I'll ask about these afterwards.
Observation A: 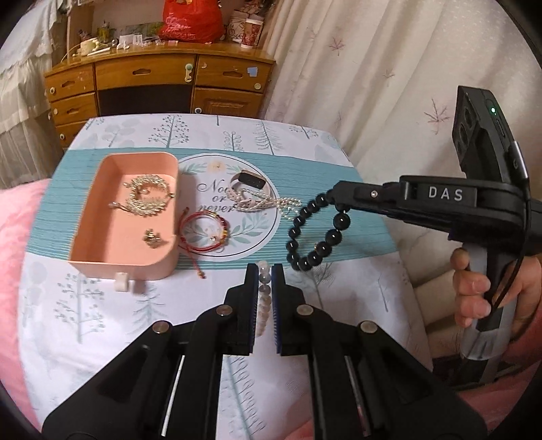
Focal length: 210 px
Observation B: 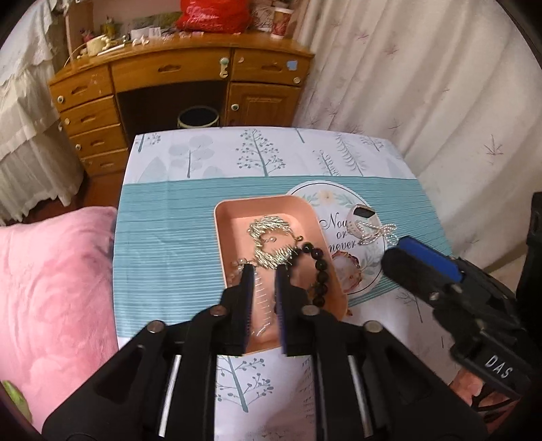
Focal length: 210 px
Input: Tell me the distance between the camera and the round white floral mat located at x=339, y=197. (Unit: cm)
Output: 35.9 centimeters
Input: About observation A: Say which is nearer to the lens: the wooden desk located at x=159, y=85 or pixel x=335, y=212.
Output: pixel x=335, y=212
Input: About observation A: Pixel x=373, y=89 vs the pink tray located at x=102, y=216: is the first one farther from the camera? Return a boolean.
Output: true
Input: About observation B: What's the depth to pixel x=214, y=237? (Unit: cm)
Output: 27.6 centimeters
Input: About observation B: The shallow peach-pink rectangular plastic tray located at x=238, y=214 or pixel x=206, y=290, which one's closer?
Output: pixel x=206, y=290
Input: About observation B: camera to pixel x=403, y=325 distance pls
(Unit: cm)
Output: 25.2 centimeters
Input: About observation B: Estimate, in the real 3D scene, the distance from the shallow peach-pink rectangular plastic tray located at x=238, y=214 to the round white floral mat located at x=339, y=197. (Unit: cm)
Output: 18.8 centimeters
